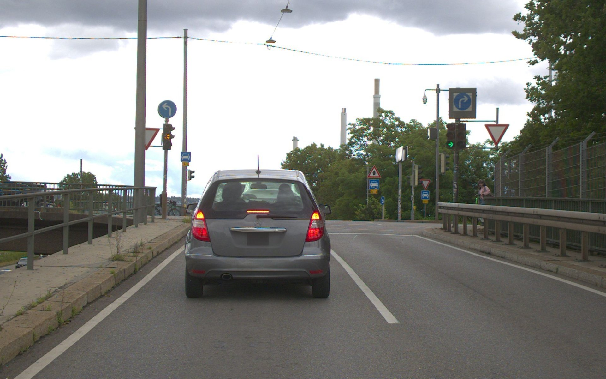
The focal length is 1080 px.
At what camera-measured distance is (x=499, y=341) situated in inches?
390

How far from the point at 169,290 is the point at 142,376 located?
5883mm

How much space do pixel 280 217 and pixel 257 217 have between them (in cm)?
40

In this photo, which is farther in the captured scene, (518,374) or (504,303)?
(504,303)

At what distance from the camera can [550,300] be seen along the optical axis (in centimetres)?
1317

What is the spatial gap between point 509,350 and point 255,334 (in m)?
2.37

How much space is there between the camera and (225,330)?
10274 mm

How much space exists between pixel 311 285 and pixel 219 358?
156 inches

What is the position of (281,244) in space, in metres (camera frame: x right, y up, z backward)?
(-0.22, -0.66, -12.36)

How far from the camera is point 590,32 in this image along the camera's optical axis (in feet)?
71.5

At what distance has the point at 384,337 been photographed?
32.8ft

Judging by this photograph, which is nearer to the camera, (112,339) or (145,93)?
(112,339)

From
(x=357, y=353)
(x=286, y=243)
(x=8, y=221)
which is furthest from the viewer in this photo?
(x=8, y=221)

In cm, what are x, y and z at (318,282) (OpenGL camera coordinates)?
(21, -111, -1258)

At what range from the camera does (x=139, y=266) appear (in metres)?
15.5

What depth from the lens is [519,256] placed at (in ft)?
65.8

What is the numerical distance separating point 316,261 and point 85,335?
3.28 meters

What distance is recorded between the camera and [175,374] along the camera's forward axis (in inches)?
317

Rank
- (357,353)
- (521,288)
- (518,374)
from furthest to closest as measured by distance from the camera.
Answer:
(521,288) > (357,353) > (518,374)

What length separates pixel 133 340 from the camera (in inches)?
381

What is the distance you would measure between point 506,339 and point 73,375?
13.5ft

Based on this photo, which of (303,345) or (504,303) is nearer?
(303,345)

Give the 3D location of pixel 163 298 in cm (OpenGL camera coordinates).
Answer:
(-165, -134, -1296)
